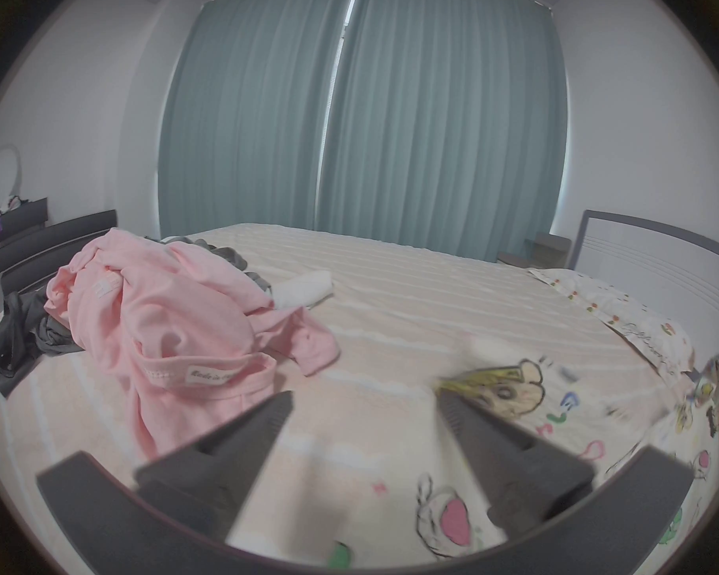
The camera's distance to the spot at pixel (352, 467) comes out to 110 millimeters.
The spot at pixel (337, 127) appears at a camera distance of 1066 millimeters.
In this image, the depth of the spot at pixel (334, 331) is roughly 262 millimeters.
